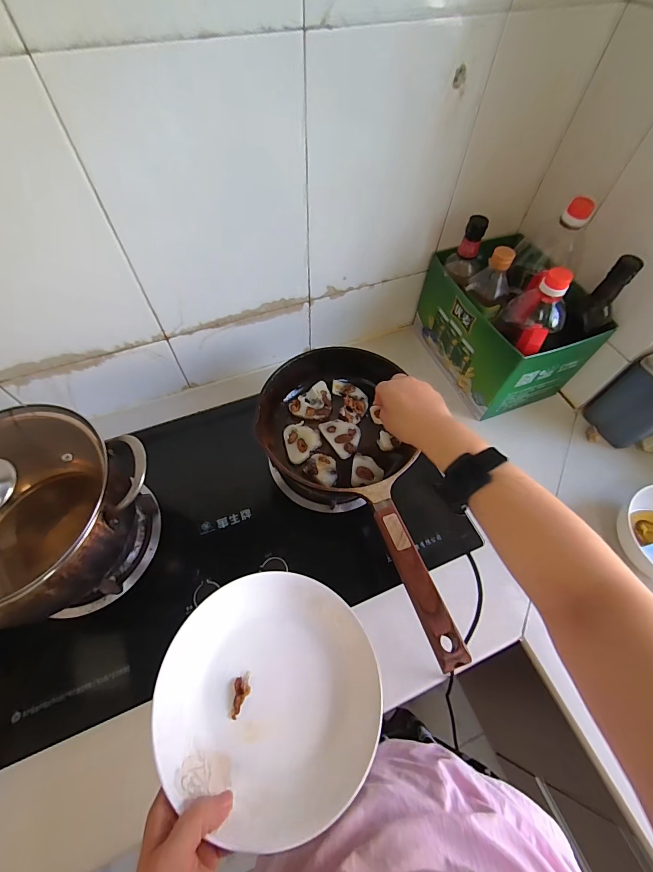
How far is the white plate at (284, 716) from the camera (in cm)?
34.3
